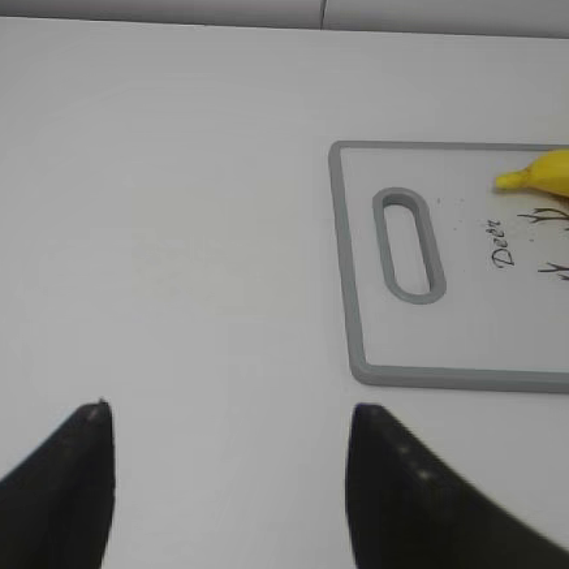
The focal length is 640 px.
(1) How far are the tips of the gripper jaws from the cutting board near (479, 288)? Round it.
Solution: Around 14in.
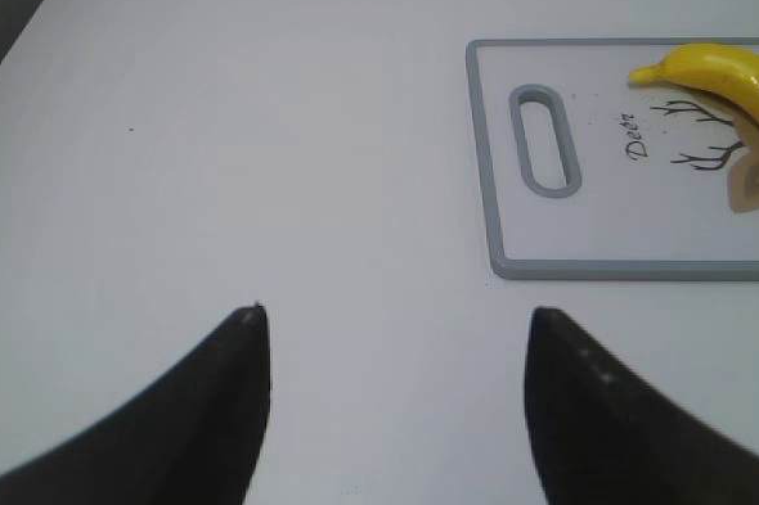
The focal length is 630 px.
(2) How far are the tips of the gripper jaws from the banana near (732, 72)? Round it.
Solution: Around 17in.
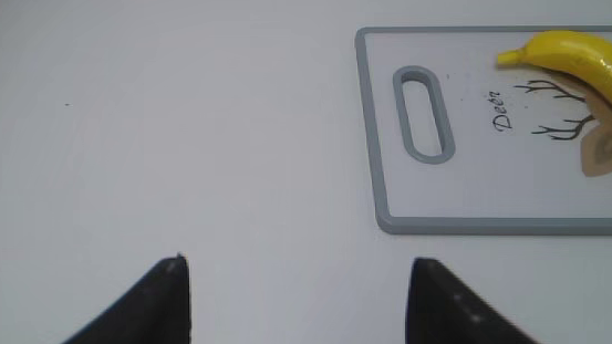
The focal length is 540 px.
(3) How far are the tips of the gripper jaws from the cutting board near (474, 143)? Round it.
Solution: Around 14in.
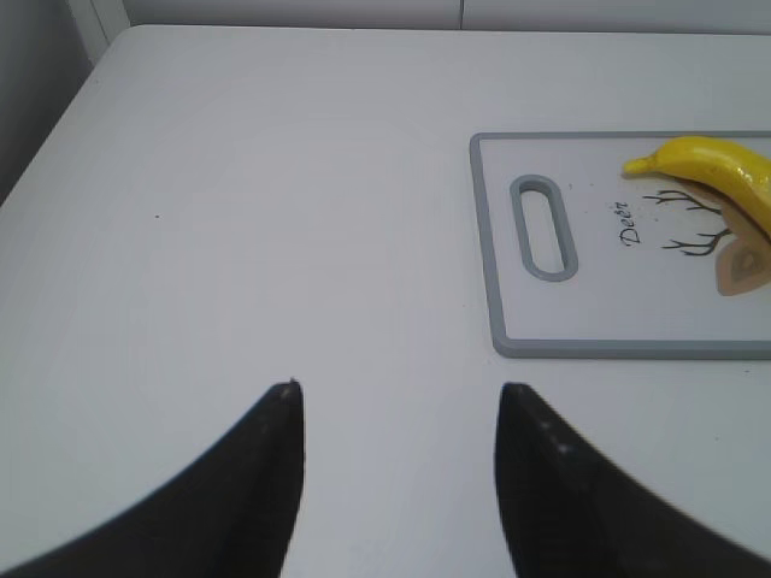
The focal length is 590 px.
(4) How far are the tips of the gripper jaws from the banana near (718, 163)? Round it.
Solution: Around 17in.
